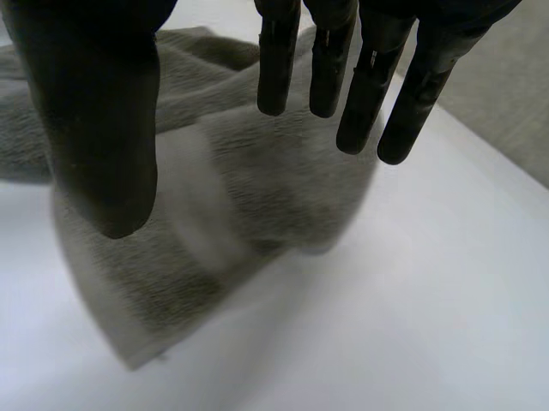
camera-to-point <539, 230> distance	0.452 m.
measured depth of point <525, 146>	0.611 m.
distance from point <545, 248> to point <539, 230>	0.039 m.
more distant of point <490, 191> / point <473, 212>	Point <490, 191>.
point <533, 152> depth value	0.603 m.
point <494, 34> depth value	0.620 m.
point <545, 248> camera range	0.422 m.
point <490, 191> to point <494, 34> straight line	0.340 m.
